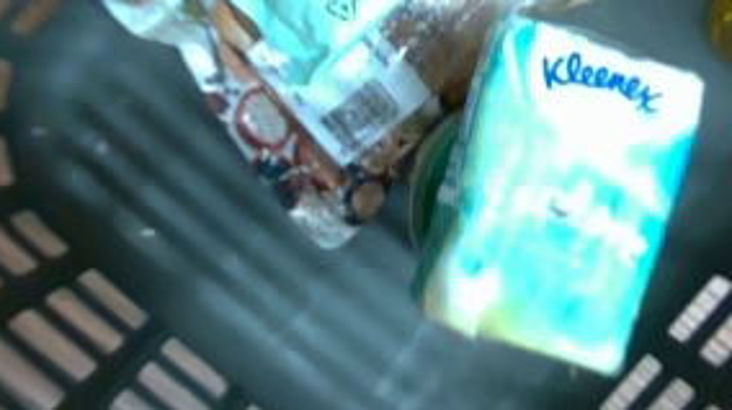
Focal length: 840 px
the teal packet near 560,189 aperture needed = 51 mm
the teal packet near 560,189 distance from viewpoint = 195 mm
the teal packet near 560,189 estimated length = 74 mm
